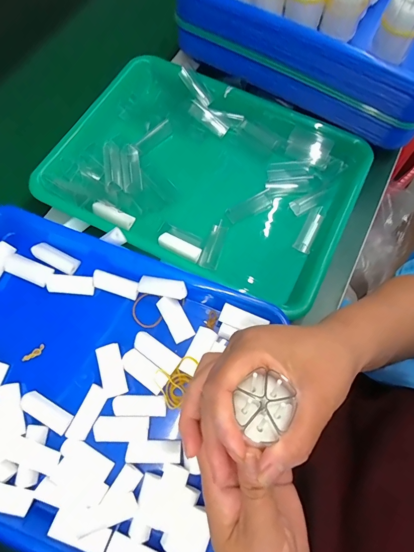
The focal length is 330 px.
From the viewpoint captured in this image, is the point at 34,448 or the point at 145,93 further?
the point at 145,93

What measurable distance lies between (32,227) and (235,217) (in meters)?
0.22

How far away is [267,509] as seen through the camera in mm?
191

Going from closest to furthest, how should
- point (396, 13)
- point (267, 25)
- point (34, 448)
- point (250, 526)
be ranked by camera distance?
point (250, 526), point (34, 448), point (396, 13), point (267, 25)

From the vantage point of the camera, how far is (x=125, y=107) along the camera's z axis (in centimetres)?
43.1

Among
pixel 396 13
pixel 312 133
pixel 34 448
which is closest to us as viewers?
pixel 34 448

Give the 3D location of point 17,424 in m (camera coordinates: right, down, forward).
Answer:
(-0.168, 0.131, 0.293)

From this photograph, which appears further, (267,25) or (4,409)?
(267,25)

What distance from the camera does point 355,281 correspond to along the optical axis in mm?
907

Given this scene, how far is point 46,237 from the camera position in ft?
1.11

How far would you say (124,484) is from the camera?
0.907 ft

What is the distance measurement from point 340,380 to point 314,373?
1.7 centimetres

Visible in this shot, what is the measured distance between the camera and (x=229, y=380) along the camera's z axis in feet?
0.62

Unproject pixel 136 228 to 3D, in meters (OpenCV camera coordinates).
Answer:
(-0.075, -0.051, 0.352)

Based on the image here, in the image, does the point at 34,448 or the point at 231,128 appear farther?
the point at 231,128

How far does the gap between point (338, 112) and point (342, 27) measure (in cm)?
8.3

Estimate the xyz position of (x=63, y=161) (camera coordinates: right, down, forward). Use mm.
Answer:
(-166, -132, 384)

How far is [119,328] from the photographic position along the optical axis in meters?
0.33

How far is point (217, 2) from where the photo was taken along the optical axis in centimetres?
37.2

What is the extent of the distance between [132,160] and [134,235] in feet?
0.33

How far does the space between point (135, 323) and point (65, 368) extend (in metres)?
0.08

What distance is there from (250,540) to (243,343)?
110 mm

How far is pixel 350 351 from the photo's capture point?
8.37 inches
